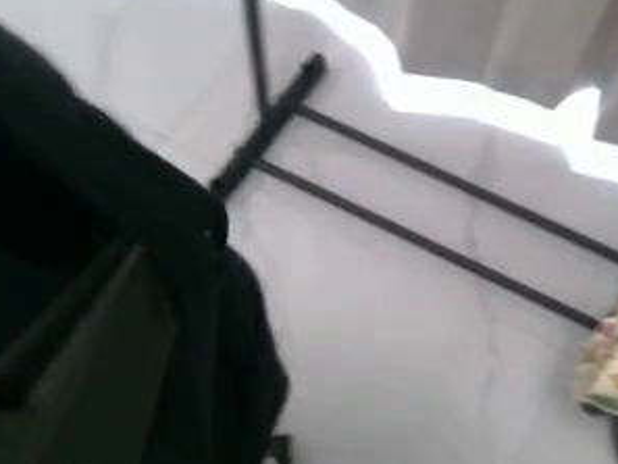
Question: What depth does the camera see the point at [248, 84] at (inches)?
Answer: 51.2 inches.

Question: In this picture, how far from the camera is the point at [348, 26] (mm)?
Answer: 1343 millimetres.

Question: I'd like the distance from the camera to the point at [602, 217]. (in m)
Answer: 1.144 metres.

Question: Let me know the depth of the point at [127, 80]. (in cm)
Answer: 130.9 centimetres.

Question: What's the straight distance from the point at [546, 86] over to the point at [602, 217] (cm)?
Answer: 26.0 centimetres.

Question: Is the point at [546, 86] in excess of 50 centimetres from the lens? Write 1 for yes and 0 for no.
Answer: 1

